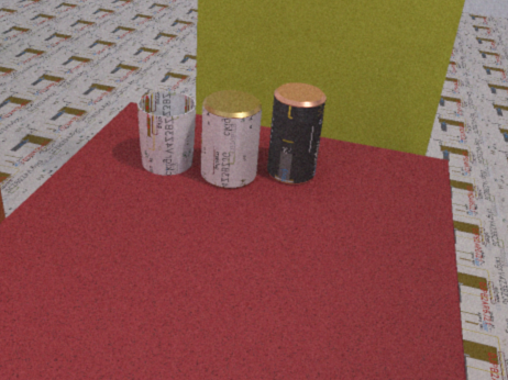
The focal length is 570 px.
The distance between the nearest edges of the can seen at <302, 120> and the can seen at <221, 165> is 16mm.
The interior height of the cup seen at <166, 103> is 86mm.
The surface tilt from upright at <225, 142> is 0°.
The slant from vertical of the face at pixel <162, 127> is 1°.
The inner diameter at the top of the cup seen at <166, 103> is 72mm.
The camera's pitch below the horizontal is 35°.
